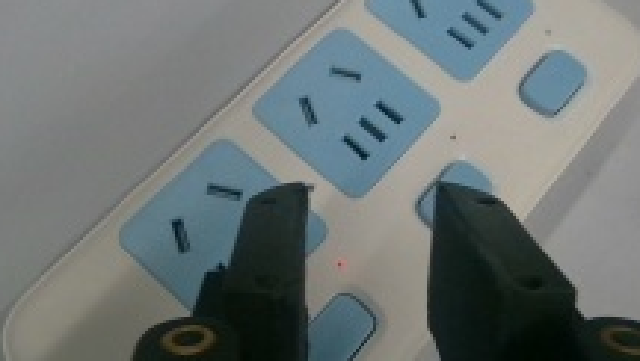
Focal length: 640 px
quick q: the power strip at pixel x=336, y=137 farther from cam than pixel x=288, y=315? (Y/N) Y
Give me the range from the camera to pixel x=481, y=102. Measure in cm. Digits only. 15.9
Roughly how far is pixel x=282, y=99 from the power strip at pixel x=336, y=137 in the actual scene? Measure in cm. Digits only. 1.6
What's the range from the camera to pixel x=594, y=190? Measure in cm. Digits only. 18.6
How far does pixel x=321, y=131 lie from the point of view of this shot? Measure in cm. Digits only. 15.2
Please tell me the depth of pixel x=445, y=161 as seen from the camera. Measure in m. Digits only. 0.153
